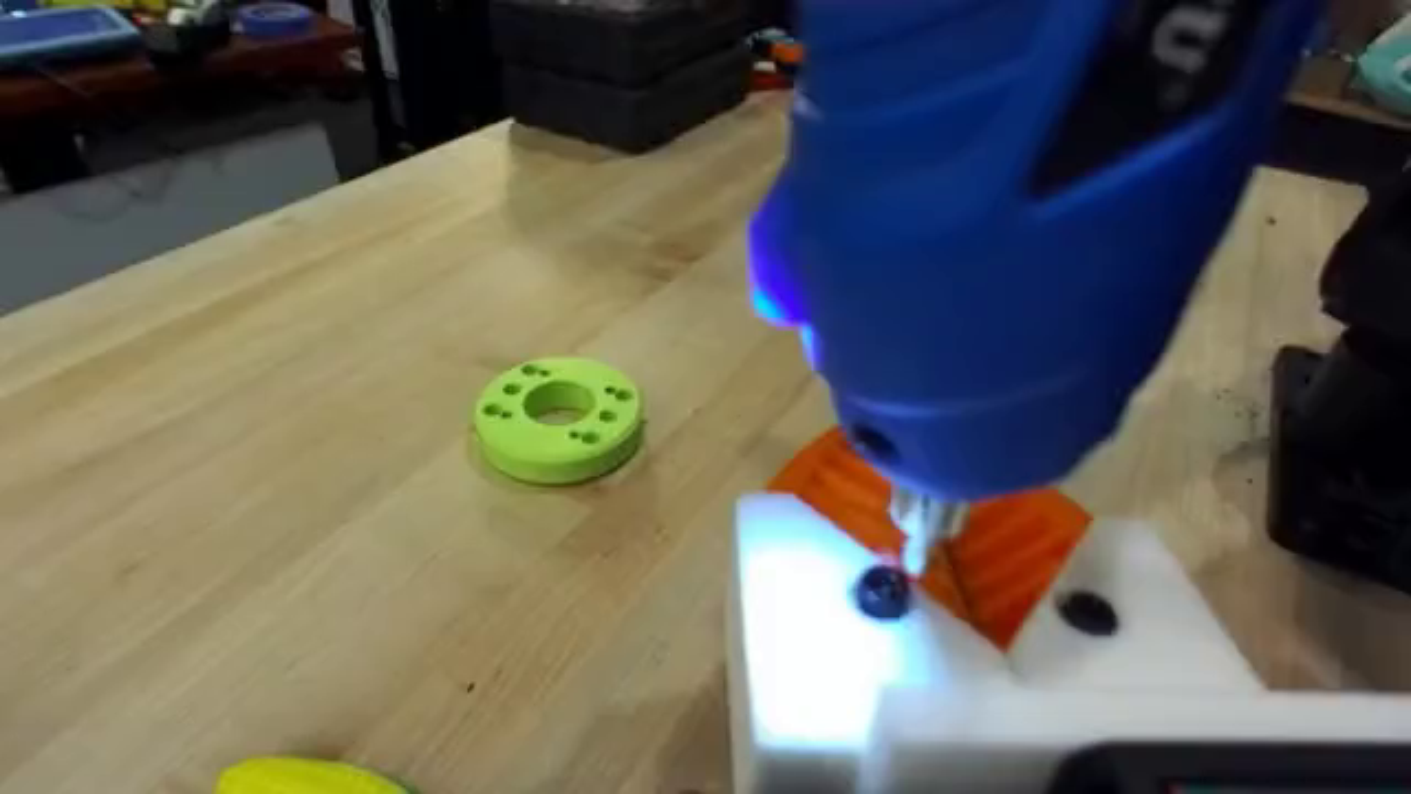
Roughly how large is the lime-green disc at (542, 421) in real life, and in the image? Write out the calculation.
Real span ≈ 8.8 cm
Opposite edges: (472, 421), (642, 421)
Apparent span = 642 − 472 = 170 px
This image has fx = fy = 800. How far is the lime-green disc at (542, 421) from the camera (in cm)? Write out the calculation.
Distance from the camera = focal length × real span ÷ apparent span = 800 × 8.8 ÷ 170 = 41.4 cm
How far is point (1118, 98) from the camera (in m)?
0.089
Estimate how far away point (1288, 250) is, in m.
0.665
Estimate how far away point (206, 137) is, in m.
1.414
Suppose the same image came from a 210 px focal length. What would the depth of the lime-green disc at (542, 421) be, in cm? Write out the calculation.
Distance from the camera = focal length × real span ÷ apparent span = 210 × 8.8 ÷ 170 = 10.9 cm
